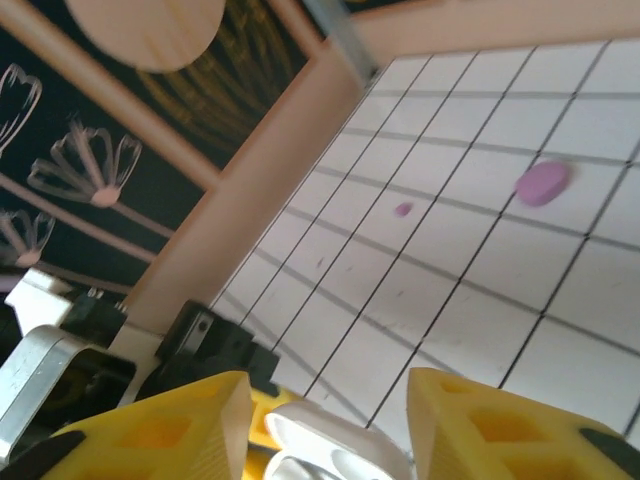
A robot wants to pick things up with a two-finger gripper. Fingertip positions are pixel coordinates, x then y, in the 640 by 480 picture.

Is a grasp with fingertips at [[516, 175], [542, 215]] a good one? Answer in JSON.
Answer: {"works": true}

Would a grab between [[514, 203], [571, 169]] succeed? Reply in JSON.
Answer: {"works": true}

